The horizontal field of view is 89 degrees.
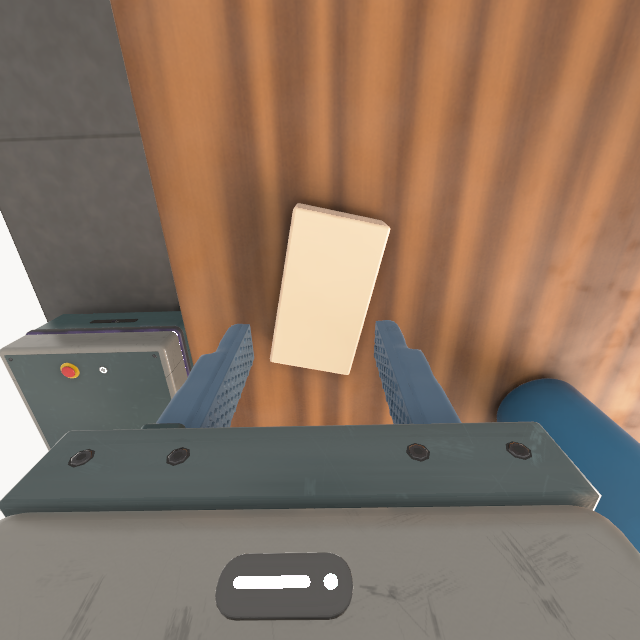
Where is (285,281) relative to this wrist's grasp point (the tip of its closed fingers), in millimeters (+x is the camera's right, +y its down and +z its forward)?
(-19, -35, 46)

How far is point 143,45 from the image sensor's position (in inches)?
7.17

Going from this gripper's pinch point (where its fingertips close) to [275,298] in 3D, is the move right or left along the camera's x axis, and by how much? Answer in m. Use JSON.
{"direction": "left", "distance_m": 0.030}

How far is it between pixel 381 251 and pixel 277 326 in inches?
3.36

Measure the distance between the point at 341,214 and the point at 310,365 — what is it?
0.107 m

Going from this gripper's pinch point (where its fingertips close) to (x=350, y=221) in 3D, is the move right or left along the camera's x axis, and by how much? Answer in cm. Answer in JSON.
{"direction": "right", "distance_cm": 2.2}

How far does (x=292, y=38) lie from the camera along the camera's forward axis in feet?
0.591

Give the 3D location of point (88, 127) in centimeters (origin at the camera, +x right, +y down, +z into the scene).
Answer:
(-60.8, -50.6, 85.0)

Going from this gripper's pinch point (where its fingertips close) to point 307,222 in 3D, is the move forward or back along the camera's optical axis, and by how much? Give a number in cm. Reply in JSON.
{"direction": "forward", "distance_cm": 3.1}

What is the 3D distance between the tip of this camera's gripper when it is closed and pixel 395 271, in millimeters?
103

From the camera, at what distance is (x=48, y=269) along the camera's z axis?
3.320 feet

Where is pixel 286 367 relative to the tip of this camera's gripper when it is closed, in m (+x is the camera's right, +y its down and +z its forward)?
(-0.025, 0.030, 0.107)

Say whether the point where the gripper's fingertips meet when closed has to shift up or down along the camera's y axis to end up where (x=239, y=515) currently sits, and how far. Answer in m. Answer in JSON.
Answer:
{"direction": "down", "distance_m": 0.024}

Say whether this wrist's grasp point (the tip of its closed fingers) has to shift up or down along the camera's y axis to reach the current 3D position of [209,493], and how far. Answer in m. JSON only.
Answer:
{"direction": "down", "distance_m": 0.022}

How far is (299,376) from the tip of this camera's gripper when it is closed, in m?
0.118

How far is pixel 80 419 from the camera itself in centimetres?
92.8

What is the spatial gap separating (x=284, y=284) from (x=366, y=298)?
5.5 cm

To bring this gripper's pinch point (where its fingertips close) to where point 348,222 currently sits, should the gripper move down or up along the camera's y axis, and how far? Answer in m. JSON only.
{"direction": "up", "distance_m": 0.068}

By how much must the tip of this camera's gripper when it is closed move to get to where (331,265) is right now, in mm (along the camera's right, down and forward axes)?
(11, -44, 42)

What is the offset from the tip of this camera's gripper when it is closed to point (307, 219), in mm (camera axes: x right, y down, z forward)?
(-4, -70, 30)
